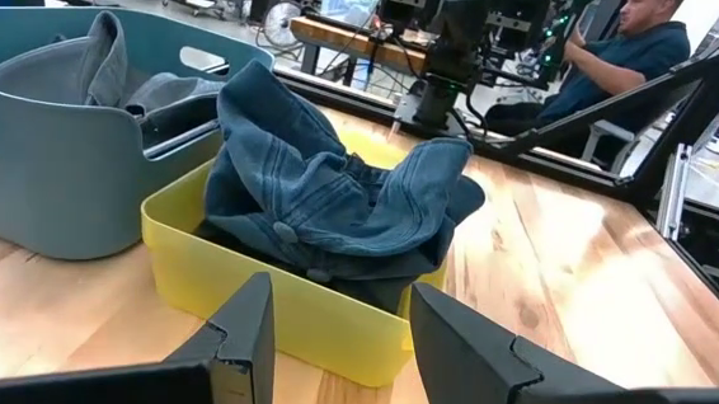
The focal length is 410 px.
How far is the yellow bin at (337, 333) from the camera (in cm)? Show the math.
True size ~ 18.2 cm
Edge pixels: (143, 202), (399, 369)
Apparent size = sqrt((399 - 143)**2 + (369 - 202)**2) = 306 px
Distance = focal length * true size / apparent size = 410 * 18.2 / 306 = 24.4 cm
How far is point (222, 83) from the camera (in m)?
0.432
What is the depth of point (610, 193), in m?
0.675
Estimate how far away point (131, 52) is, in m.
0.443
